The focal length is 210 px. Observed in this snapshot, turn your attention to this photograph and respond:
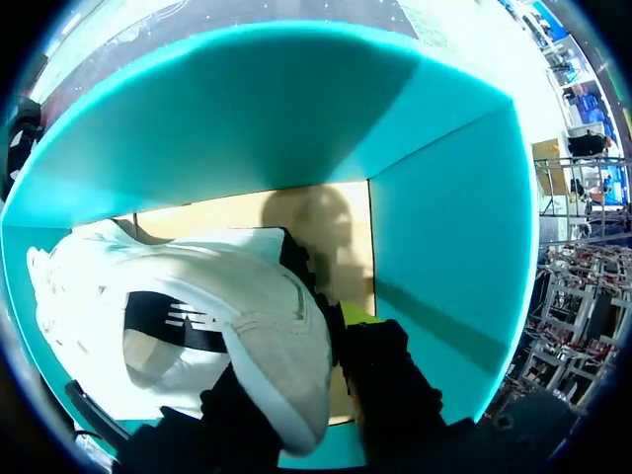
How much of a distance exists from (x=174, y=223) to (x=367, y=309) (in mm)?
181

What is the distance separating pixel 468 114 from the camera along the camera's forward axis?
0.050 metres

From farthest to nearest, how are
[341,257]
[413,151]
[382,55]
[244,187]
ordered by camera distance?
[341,257]
[244,187]
[413,151]
[382,55]

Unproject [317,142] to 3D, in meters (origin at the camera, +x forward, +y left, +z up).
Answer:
(0.077, 0.001, 0.033)

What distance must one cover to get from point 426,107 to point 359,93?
2.3 cm

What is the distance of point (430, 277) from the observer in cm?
9.5

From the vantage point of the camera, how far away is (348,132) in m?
0.070

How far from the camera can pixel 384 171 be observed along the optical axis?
0.431 ft

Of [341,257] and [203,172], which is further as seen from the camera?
[341,257]

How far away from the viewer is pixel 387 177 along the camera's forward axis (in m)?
0.129

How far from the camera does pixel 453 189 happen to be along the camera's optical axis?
7.2 cm

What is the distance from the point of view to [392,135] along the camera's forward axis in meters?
0.074

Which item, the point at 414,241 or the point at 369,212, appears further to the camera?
the point at 369,212

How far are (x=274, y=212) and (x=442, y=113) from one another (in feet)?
0.422

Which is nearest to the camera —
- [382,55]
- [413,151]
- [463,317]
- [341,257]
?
[382,55]

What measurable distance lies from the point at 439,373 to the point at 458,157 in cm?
10.8

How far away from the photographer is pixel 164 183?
3.38 inches

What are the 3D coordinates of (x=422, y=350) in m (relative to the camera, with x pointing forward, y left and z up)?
(0.100, -0.061, -0.074)

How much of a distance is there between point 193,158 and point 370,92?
67mm

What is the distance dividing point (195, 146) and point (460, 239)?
0.350 ft

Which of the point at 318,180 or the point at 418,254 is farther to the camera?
the point at 318,180

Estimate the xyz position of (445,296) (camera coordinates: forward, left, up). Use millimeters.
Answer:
(82, -59, -33)

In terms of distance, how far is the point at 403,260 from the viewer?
12.2cm
